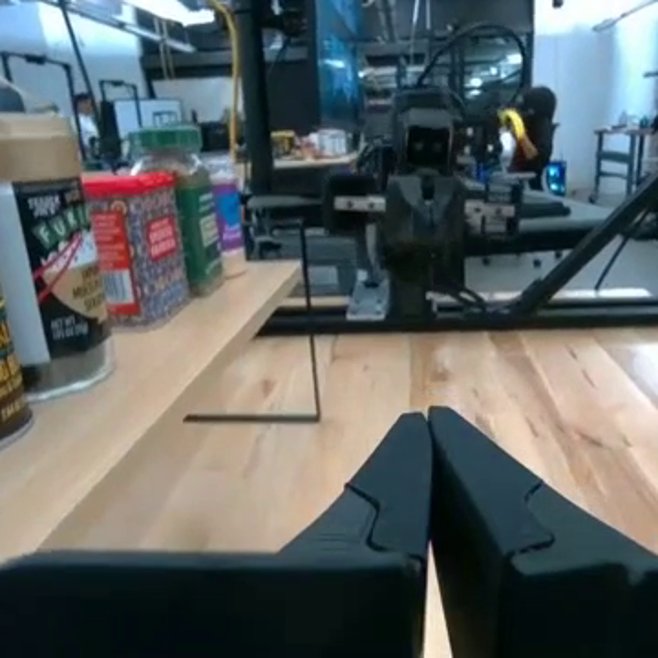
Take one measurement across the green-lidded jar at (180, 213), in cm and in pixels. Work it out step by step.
Real size ≈ 11.1 cm
Edges: (161, 126), (199, 293)
Size in the image = sqrt((199 - 161)^2 + (293 - 126)^2) = 171 px
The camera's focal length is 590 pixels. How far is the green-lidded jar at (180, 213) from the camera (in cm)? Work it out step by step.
Distance from the camera = focal length * real size / size in the image = 590 * 11.1 / 171 = 38.3 cm
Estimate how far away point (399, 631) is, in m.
0.036
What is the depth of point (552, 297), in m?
0.860
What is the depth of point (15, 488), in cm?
19.0
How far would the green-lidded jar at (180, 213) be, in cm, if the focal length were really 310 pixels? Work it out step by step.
Distance from the camera = focal length * real size / size in the image = 310 * 11.1 / 171 = 20.1 cm
